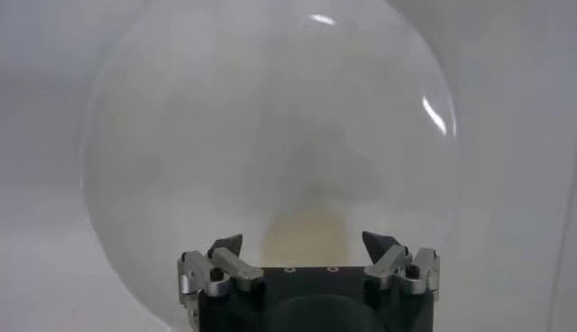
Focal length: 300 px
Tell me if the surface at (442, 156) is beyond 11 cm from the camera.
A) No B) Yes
B
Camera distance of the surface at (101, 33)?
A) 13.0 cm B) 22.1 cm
B
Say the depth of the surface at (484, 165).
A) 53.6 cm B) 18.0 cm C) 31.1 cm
C
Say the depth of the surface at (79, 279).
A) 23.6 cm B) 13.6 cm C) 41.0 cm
A
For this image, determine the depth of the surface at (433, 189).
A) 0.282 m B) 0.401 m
A
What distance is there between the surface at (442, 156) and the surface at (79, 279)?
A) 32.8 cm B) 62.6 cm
A
